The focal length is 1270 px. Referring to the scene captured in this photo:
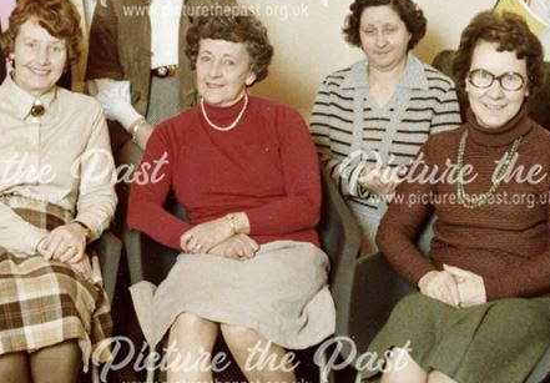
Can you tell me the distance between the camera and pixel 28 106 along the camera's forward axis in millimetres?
3259

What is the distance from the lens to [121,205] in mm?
3599

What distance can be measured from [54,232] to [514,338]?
1.14 m

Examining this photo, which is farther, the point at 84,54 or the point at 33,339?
the point at 84,54

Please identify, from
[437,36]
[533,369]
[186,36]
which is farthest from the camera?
[437,36]

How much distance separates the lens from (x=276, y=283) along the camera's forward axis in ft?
10.2

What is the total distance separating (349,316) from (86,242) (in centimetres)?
70

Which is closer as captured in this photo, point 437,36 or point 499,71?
point 499,71

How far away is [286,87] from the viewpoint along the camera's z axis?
496cm

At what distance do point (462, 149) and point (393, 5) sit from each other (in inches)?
24.5

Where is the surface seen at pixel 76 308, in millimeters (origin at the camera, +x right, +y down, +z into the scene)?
(-480, 284, 3066)

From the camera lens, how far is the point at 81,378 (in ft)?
13.0

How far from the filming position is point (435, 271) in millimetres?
3032

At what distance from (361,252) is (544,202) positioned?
0.54 m

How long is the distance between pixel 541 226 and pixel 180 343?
2.98 feet

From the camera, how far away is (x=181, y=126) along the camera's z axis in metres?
3.35

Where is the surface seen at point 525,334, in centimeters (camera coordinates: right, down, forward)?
(57, 32, 288)

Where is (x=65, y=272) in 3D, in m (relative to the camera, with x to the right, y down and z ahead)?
(-0.51, 0.20, 3.11)

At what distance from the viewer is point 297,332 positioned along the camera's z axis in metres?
3.10

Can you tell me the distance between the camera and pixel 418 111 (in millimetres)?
3562

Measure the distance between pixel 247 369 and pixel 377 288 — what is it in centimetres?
37

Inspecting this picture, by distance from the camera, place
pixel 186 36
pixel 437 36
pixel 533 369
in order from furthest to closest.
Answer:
pixel 437 36
pixel 186 36
pixel 533 369

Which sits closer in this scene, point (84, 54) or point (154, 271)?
point (154, 271)
